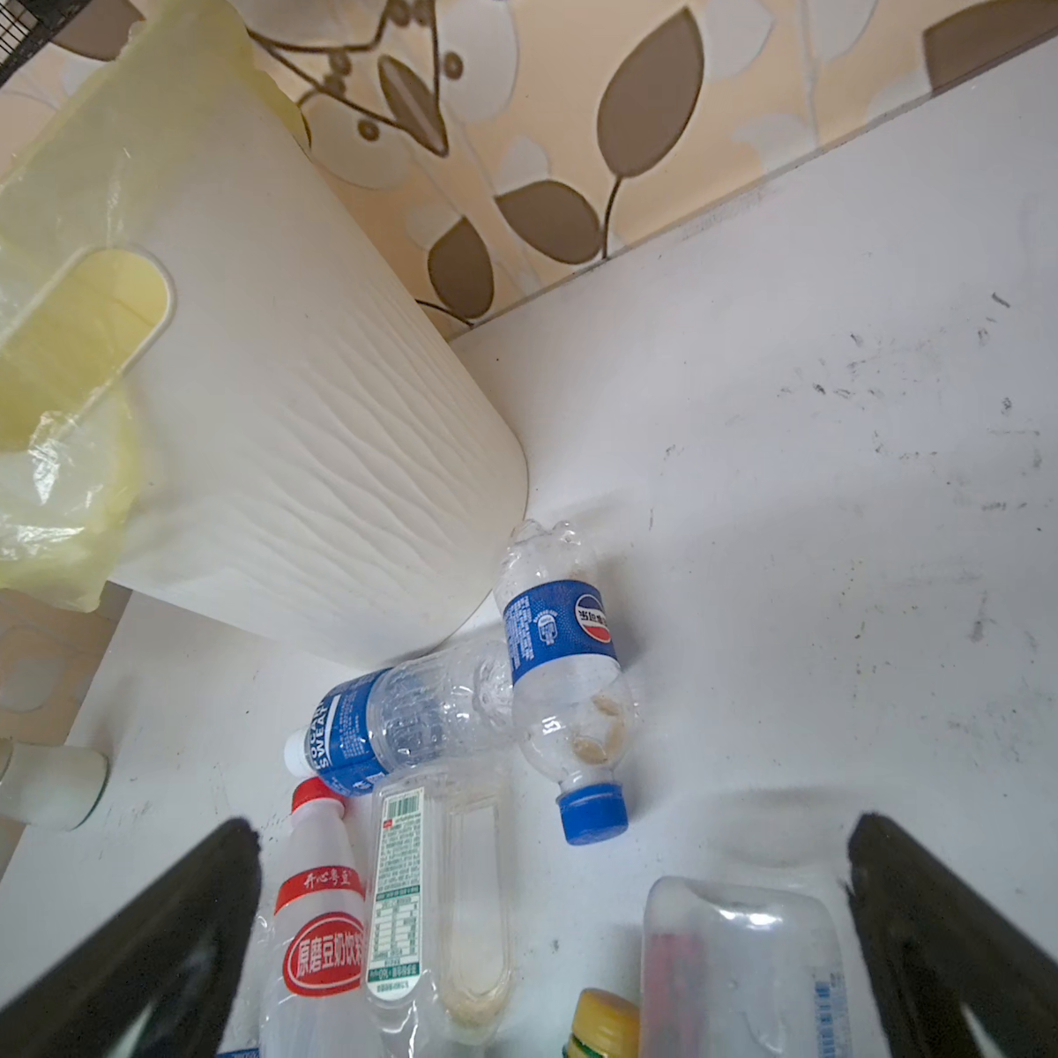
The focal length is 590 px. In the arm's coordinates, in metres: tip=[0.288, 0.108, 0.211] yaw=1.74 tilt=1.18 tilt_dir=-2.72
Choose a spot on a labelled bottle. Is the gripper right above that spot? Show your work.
Labelled bottle: pixel (315, 1023)
Where the gripper would land: (820, 944)
Offset right in the picture ≈ -0.218 m
Offset up in the picture ≈ -0.028 m
Picture right, in the arm's axes = (cos(yaw), sin(yaw)) = (cos(1.74), sin(1.74)) = (-0.168, 0.986)
Picture up, in the arm's axes = (-sin(yaw), cos(yaw)) = (-0.986, -0.168)
Move = offset right × picture right + offset up × picture up = -0.218 × (-0.168, 0.986) + (-0.028) × (-0.986, -0.168) = (0.064, -0.210) m
Target = tip + move = (0.288, 0.108) + (0.064, -0.210) = (0.352, -0.102) m
Length of the move = √(0.064² + (-0.210)²) = 0.220 m
Lined up (within 0.02 m)? 0.220 ≥ 0.02, so no
